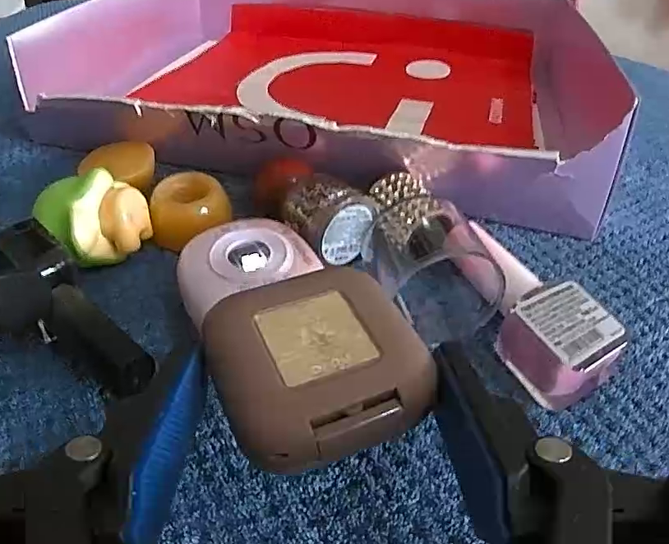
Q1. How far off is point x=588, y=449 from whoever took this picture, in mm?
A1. Roughly 133 mm.

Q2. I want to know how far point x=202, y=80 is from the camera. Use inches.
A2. The camera is 13.0 in from point x=202, y=80.

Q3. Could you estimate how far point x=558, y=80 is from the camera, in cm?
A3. The camera is 30.8 cm from point x=558, y=80.

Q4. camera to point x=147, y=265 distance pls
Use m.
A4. Maybe 0.188 m.

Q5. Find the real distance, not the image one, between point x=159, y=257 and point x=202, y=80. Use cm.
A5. approx 19.1 cm

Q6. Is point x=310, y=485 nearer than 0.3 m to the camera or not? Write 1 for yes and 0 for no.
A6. 1

